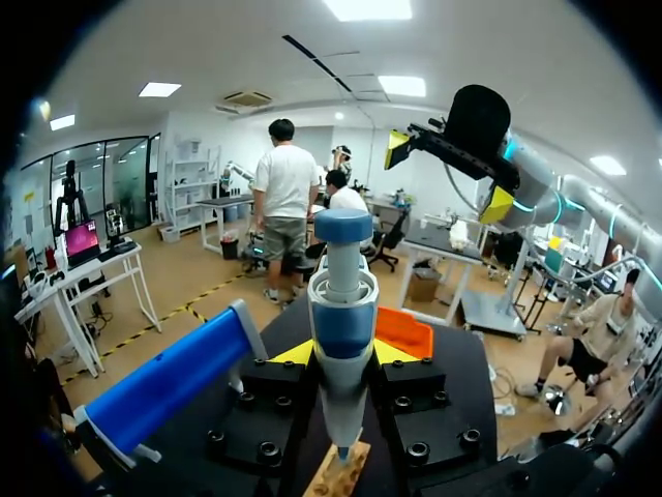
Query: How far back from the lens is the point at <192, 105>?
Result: Measured from the camera, the point at <192, 105> is 265.0 centimeters away.
